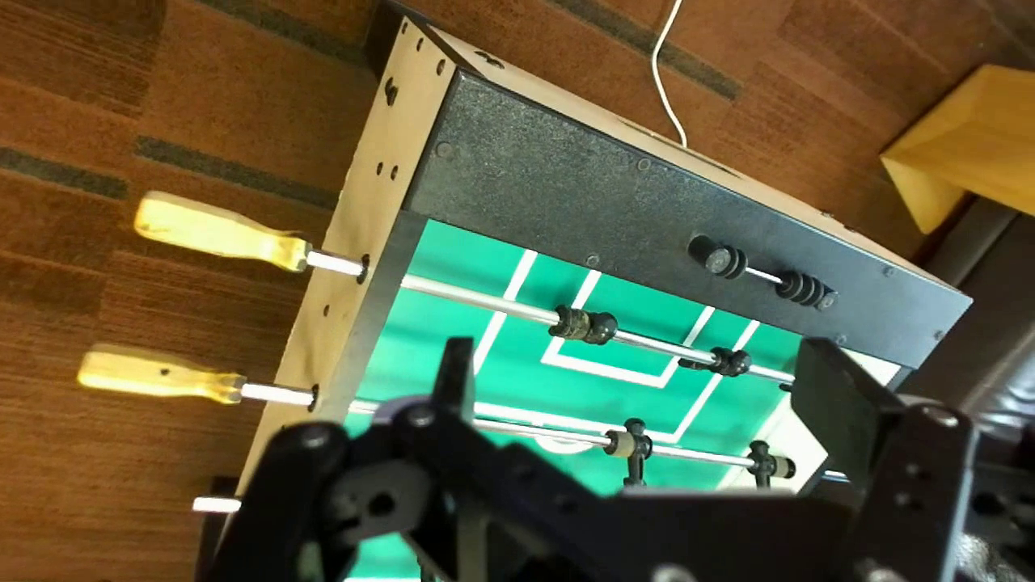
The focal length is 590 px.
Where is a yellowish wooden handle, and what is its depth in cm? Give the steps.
Position in the image: (178, 221)
Edge pixels: (216, 255), (229, 211)
Size in the image = sqrt((229 - 216)**2 + (255 - 211)**2) = 46 px
Physical size ~ 3.6 cm
Distance = focal length * physical size / size in the image = 590 * 3.6 / 46 = 46.2 cm
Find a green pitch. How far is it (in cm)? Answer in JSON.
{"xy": [601, 385], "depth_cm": 82.9}
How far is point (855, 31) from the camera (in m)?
1.68
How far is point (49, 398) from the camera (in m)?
1.59
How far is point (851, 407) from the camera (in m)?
0.13
